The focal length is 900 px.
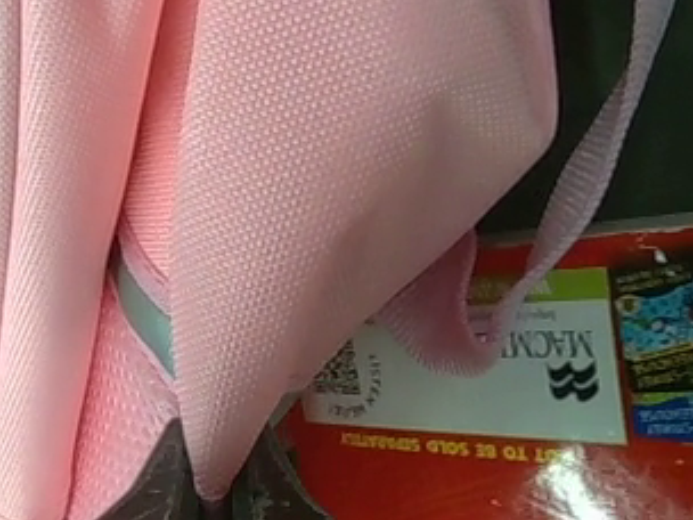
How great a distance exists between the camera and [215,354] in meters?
0.114

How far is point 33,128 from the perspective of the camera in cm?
13.0

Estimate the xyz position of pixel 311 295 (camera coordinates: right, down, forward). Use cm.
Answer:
(-0.5, 0.5, 11.6)

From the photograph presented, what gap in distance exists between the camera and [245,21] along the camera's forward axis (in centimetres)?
10.5

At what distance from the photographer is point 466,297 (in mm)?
154

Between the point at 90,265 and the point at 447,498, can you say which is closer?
the point at 90,265

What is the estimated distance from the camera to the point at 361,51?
106 millimetres

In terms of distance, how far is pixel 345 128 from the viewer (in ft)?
0.354

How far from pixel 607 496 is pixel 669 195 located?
1.93 inches

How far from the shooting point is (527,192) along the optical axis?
6.27 inches

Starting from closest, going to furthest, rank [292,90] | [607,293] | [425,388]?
[292,90] → [607,293] → [425,388]

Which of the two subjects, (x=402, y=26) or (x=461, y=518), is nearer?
(x=402, y=26)

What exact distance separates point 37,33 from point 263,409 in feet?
0.203

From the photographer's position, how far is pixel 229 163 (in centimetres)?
10.8

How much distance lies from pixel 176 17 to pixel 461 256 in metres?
0.059

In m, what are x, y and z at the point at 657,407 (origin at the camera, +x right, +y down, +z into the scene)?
(0.046, 0.022, 0.139)

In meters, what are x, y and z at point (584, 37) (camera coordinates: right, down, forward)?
(0.038, -0.036, 0.151)

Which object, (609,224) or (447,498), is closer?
(609,224)

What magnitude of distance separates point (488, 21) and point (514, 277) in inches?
1.98

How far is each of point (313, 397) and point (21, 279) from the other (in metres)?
0.067

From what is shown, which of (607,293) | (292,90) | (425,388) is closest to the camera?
(292,90)

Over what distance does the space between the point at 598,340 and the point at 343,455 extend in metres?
0.061

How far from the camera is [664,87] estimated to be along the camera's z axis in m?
0.146
